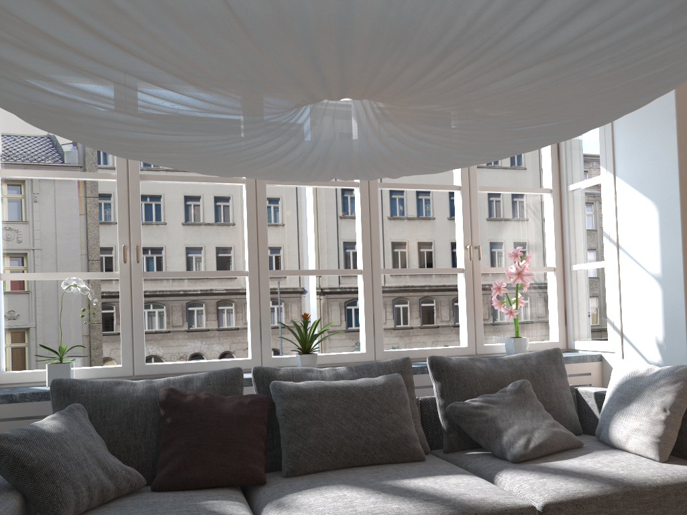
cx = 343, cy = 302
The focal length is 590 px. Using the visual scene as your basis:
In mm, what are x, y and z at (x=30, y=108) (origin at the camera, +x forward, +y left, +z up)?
(1009, 532, 330)

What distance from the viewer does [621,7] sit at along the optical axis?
0.72 meters

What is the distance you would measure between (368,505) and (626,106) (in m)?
1.55

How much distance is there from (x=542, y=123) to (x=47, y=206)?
61447mm

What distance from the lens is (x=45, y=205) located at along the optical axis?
181 feet

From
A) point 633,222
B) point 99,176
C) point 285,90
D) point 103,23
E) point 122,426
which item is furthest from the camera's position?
point 633,222

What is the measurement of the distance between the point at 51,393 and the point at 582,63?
2426 millimetres

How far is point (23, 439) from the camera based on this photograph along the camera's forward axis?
209 cm

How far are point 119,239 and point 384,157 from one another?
7.49 ft

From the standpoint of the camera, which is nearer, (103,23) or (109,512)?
(103,23)

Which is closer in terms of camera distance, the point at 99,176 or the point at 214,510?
the point at 214,510

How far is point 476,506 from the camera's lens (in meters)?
2.12

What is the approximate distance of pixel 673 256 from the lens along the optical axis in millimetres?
3170

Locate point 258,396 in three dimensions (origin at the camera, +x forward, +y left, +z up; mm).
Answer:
(2657, 380, -424)

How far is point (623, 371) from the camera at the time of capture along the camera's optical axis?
2.92 m

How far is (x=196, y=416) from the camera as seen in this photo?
2.50 metres

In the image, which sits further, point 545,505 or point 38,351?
point 38,351

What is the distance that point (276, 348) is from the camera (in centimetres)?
5669

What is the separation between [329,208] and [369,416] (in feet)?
173

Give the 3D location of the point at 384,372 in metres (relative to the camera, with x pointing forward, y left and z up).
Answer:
(2.96, -0.21, -0.35)

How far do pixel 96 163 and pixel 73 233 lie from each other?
688 cm

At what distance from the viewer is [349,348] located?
176 ft

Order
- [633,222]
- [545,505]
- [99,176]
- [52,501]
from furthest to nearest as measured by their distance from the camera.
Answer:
[633,222]
[99,176]
[545,505]
[52,501]
